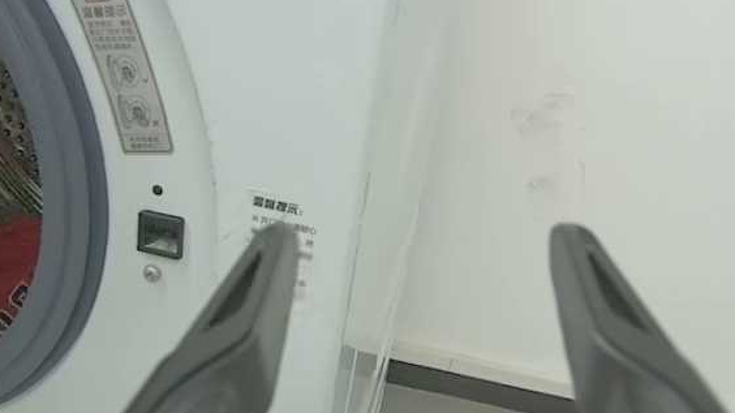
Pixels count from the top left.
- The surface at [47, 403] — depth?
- ~15.0 in
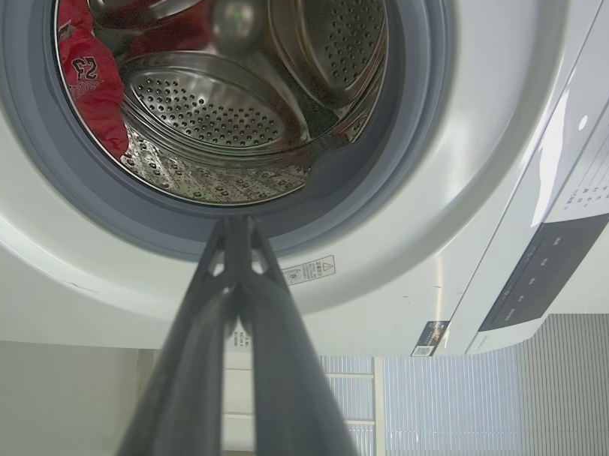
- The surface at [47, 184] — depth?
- ~12.0 in
